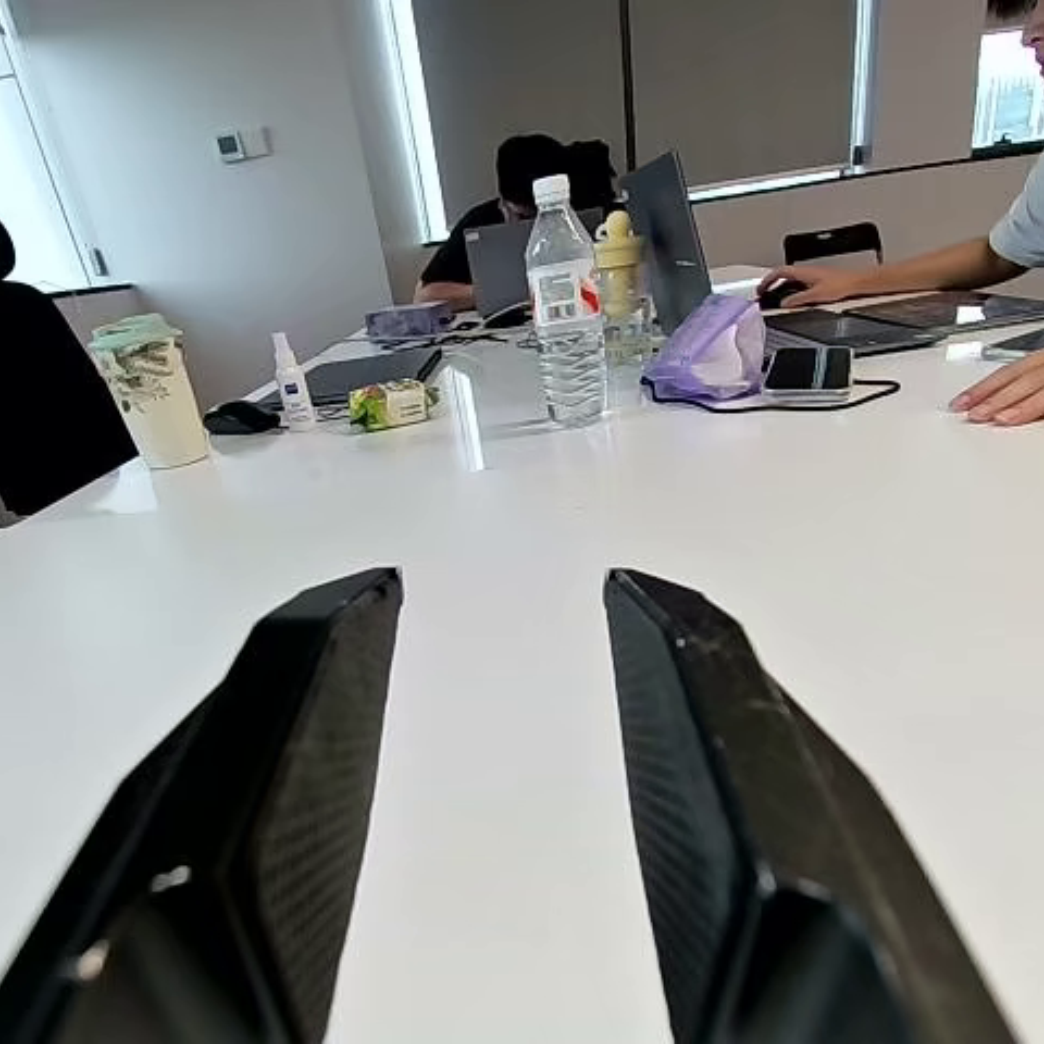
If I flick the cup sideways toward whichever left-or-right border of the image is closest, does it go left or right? left
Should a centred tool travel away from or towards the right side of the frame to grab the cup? away from
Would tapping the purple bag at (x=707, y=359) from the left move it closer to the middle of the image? no
